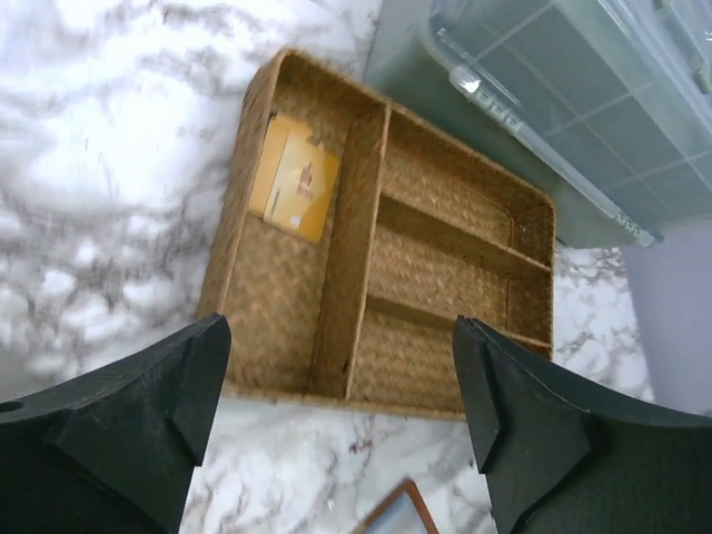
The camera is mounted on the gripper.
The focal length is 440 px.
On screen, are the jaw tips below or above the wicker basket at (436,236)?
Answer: The jaw tips appear below the wicker basket at (436,236) in the image.
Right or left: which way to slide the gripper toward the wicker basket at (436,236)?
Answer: Should be right.
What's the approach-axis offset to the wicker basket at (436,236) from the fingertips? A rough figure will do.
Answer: 0.22 m forward.
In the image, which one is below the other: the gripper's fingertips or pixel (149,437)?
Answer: In the image, pixel (149,437) is below the gripper's fingertips.
